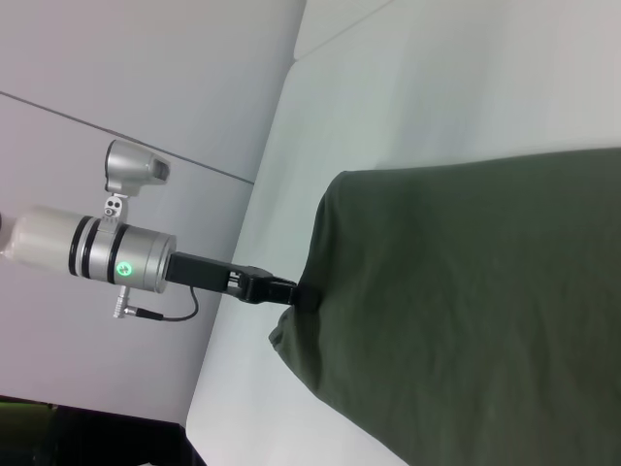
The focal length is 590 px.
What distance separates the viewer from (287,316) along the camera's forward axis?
0.639 metres

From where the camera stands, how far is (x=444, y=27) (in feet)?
1.811

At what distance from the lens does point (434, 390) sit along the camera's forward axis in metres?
0.422

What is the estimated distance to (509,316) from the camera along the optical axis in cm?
37.8

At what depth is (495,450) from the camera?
0.358m

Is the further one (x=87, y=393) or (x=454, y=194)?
(x=87, y=393)

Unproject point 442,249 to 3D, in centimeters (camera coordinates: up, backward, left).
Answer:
(-1.0, -45.8, -9.8)

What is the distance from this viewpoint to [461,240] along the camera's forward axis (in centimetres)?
44.1

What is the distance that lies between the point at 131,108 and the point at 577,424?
30.29 inches

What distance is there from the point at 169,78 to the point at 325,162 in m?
0.345

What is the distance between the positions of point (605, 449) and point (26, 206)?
79.0 cm

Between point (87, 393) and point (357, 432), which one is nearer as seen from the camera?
point (357, 432)

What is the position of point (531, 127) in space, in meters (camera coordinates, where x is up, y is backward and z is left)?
(0.075, -0.411, -0.149)

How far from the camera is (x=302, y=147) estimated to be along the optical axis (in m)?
0.803

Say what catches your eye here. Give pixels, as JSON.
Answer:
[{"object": "thin black cable", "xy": [160, 314]}, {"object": "silver cylinder", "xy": [92, 256]}]

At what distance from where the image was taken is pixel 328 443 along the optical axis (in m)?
0.531

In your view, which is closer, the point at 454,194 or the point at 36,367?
the point at 454,194

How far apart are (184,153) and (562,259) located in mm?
692
